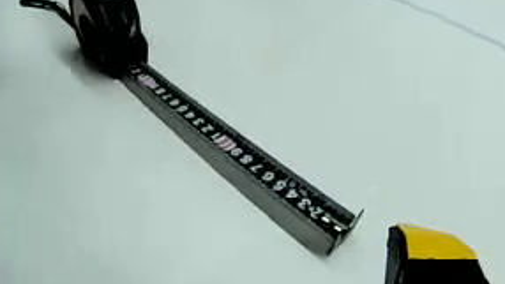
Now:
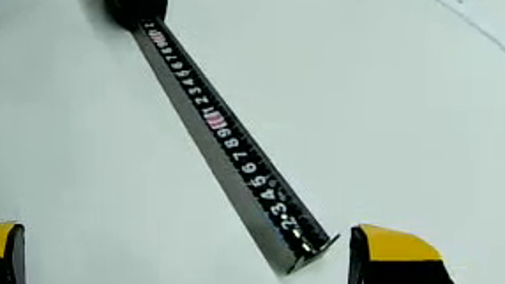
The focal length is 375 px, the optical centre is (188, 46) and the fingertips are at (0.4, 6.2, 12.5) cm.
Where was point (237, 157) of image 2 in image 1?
[255, 170]
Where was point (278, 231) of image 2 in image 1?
[310, 222]
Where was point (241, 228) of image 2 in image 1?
[275, 229]
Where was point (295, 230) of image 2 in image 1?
[324, 217]
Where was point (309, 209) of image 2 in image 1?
[330, 196]
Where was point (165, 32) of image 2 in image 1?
[152, 74]
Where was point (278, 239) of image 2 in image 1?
[312, 228]
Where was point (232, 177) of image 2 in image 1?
[256, 189]
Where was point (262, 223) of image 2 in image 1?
[294, 219]
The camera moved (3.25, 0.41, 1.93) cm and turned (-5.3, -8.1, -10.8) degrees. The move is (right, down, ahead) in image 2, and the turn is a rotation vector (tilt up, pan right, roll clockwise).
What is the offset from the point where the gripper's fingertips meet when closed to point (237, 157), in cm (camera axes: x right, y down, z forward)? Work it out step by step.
In image 1: (255, 170)
Lens distortion: small
Without the rotation = (255, 170) rotated by (5.3, 8.1, 10.8) degrees = (287, 151)
Disparity in x = 287 - 237 = 50 px
Pixels from centre = 287 - 188 = 99 px
Depth = (focal length × move right - pixels from centre × move ahead) / disparity = (375 × 3.25 - 99 × 1.93) / 50 = (1218.75 - 191.07) / 50 = 1027.68 / 50 = 20.6 cm
Right of the camera ≈ 2.8 cm
Down from the camera ≈ 6.4 cm
From the fingertips = (right, down, depth) - fingertips = (2.8, 6.4, 20.6) - (0.4, 6.2, 12.5) = (2.4, 0.2, 8.1) cm
Would closing now pinch that exact spot? no
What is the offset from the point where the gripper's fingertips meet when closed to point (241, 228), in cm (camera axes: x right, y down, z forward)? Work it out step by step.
In image 1: (275, 229)
Lens distortion: large, but it mostly cancels out here
Without the rotation = (275, 229) rotated by (5.3, 8.1, 10.8) degrees = (295, 211)
Disparity in x = 295 - 241 = 54 px
Pixels from centre = 295 - 188 = 107 px
Depth = (focal length × move right - pixels from centre × move ahead) / disparity = (375 × 3.25 - 107 × 1.93) / 54 = (1218.75 - 206.51) / 54 = 1012.24 / 54 = 18.7 cm
Right of the camera ≈ 2.9 cm
Down from the camera ≈ 10.0 cm
From the fingertips = (right, down, depth) - fingertips = (2.9, 10.0, 18.7) - (0.4, 6.2, 12.5) = (2.5, 3.8, 6.2) cm
Would closing now pinch that exact spot? no
